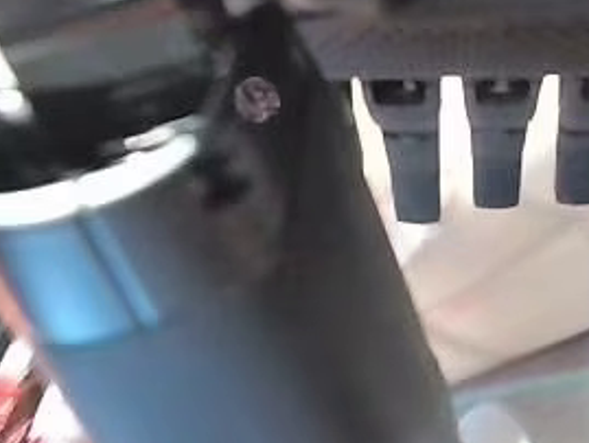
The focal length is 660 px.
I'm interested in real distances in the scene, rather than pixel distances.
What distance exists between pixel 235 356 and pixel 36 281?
0.055 feet

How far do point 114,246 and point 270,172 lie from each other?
0.01 metres

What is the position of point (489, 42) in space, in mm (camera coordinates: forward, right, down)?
(77, 23, -21)

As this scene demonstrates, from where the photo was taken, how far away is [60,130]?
2.50 inches

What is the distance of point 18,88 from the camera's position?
0.06 meters

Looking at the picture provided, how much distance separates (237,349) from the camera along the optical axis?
6.0 cm

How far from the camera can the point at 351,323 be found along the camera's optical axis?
65 millimetres

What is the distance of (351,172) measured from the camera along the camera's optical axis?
6.7 centimetres

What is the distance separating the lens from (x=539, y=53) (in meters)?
0.08

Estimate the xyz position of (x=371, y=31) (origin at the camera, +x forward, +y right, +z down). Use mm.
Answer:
(76, 9, -21)

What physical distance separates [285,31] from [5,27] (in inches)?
0.84

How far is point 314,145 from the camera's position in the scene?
0.06 metres

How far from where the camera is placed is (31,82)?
0.199 ft

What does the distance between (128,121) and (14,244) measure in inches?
0.53

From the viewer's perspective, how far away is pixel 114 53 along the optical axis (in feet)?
0.19

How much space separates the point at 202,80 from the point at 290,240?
0.60 inches

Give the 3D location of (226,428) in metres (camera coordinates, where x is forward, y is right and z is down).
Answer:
(0.064, -0.006, 0.019)
